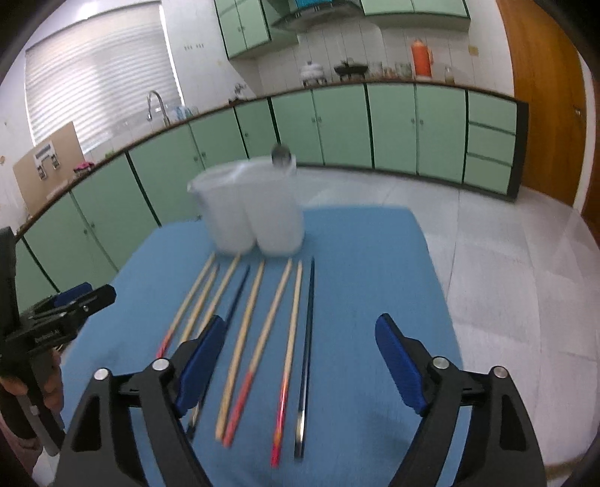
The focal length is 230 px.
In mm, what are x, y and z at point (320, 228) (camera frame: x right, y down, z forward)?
(32, -42, 362)

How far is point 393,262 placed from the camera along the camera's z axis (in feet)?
0.904

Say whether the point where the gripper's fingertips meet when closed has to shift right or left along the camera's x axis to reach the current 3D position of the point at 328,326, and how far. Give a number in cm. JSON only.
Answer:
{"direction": "right", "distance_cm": 2.7}

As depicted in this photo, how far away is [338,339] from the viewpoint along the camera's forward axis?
211 millimetres

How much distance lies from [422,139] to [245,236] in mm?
1565

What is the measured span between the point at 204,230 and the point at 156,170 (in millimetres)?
1177

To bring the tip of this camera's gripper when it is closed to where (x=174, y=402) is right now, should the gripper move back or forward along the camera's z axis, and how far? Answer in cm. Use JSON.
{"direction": "back", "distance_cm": 7.5}

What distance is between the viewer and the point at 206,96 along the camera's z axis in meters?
1.737

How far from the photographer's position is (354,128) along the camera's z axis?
1.561 m

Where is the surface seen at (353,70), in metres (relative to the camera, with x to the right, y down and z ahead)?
(0.435, -1.494, 1.390)

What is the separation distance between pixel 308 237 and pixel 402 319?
0.620ft

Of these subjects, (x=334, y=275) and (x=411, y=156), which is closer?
(x=334, y=275)

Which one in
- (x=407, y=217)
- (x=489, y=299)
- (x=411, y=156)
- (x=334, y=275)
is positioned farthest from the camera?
(x=411, y=156)

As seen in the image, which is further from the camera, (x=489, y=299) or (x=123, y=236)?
(x=123, y=236)

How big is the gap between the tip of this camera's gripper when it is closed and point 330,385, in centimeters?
9.3

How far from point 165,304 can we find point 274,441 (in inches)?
9.58

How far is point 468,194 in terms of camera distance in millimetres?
1283

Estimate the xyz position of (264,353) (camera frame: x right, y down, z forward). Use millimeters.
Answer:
(-35, 98, 213)

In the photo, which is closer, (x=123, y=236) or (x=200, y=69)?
(x=123, y=236)

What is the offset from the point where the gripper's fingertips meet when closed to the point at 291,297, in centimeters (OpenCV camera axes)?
(-1.1, 1.3, 13.5)

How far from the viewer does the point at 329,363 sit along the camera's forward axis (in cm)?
19.3

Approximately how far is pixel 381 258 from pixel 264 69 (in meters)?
2.876

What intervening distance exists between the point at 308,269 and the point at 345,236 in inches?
3.28

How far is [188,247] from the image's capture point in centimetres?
39.7

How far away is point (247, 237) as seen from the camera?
1.102 ft

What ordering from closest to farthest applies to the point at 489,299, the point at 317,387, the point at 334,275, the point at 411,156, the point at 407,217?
the point at 317,387, the point at 334,275, the point at 407,217, the point at 489,299, the point at 411,156

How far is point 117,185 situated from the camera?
1019mm
